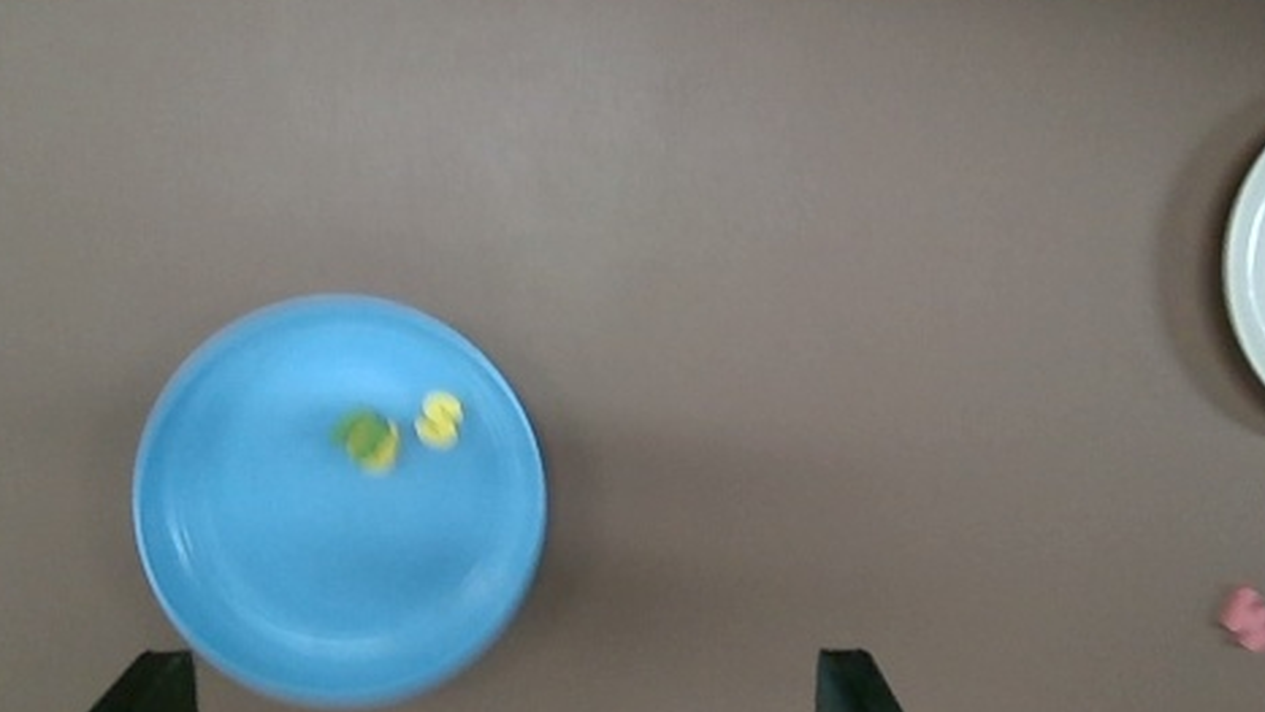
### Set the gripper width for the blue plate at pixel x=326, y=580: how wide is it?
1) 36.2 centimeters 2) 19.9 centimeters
2)

